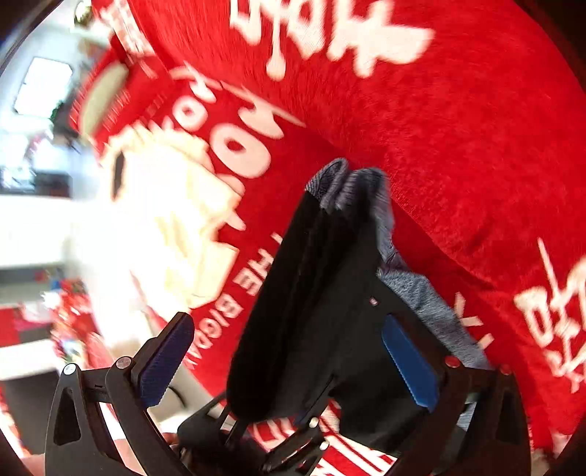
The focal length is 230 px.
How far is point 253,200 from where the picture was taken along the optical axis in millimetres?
329

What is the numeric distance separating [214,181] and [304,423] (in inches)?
13.92

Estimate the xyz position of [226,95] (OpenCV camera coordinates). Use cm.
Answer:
(-12.1, -30.3, 35.7)

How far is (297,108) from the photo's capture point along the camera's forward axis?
0.234 metres

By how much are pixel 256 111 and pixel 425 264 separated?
36.0 cm

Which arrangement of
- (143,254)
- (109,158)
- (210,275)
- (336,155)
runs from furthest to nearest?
1. (109,158)
2. (143,254)
3. (210,275)
4. (336,155)

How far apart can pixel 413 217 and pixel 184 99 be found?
549mm

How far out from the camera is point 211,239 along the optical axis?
34.3 cm

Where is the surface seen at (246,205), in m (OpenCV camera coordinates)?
(-0.062, -0.066, 0.331)

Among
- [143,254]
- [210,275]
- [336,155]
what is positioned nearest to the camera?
[336,155]

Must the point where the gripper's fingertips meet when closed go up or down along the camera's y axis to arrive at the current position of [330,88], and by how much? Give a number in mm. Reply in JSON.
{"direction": "up", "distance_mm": 178}

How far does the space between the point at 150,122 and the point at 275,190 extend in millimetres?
459

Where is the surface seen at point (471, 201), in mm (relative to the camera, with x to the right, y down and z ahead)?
(145, -38, 131)

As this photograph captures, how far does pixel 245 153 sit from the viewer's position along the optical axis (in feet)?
1.120

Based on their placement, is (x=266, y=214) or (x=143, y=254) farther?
(x=143, y=254)

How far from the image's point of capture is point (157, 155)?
0.403m

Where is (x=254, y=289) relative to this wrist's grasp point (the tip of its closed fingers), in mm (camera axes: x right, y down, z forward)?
(-48, 19, 187)

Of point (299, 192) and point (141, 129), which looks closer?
point (299, 192)

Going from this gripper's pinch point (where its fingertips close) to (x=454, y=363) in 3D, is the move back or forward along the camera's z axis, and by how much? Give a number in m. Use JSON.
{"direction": "back", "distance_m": 0.073}

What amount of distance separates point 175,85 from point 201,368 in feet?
2.264

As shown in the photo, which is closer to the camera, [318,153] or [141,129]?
[318,153]

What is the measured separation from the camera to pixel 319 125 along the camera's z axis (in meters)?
0.238

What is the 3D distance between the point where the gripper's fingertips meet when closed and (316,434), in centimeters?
13.1

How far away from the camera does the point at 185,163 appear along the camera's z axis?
37.0cm

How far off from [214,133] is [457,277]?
46.4cm

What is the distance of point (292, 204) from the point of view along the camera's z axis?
12.15 inches

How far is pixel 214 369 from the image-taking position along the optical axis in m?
0.337
